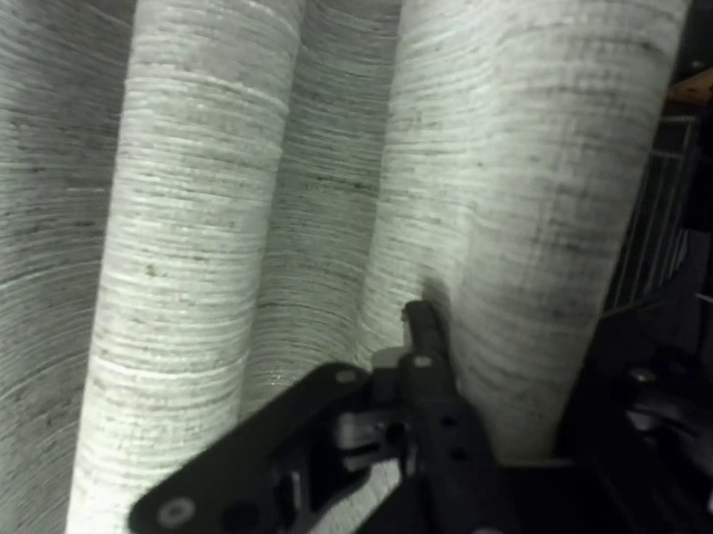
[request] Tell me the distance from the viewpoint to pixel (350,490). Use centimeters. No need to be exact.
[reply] About 12 centimetres
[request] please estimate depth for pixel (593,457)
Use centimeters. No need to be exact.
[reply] About 9 centimetres
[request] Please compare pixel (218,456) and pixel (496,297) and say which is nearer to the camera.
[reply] Pixel (218,456)
